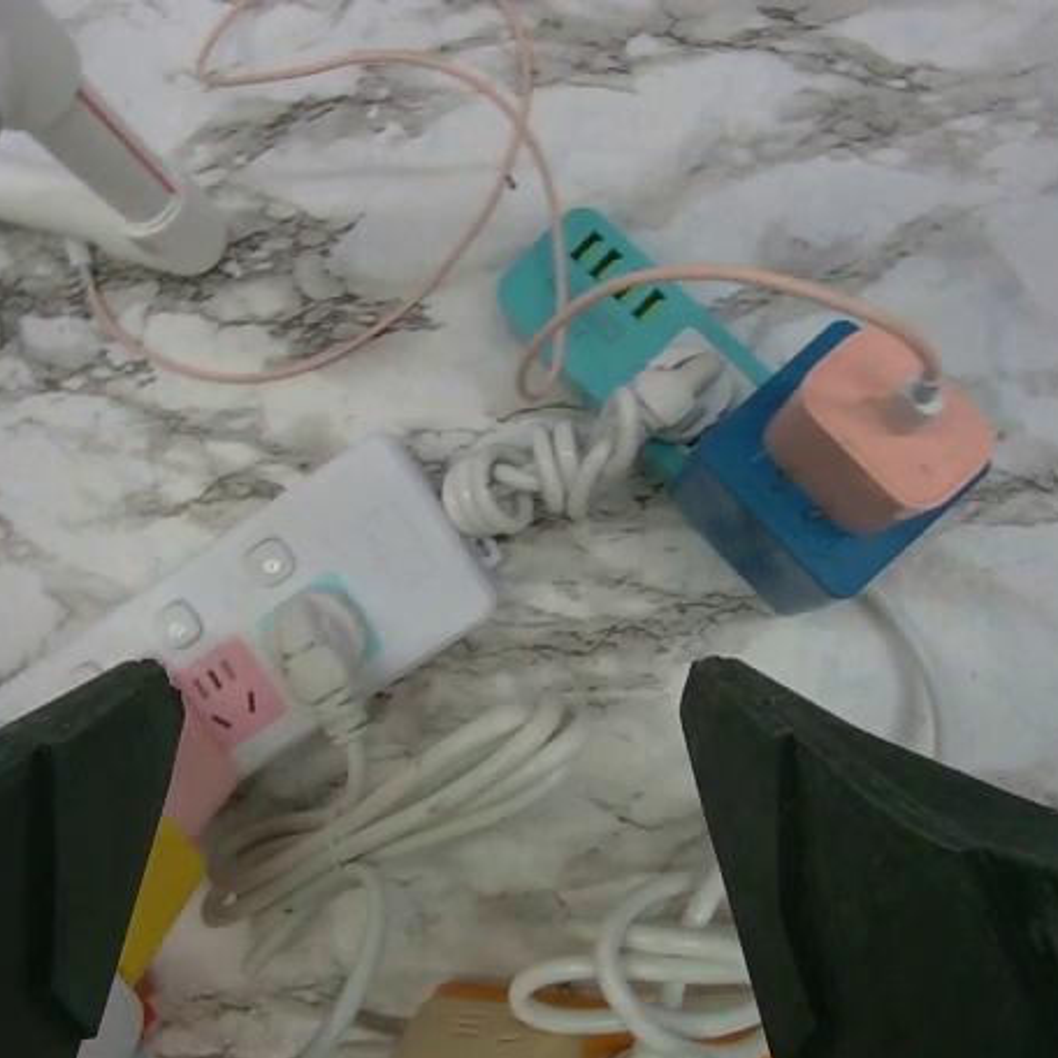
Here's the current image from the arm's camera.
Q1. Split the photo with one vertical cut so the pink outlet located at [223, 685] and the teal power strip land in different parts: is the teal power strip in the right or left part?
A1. Right

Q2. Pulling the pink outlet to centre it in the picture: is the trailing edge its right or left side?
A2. Left

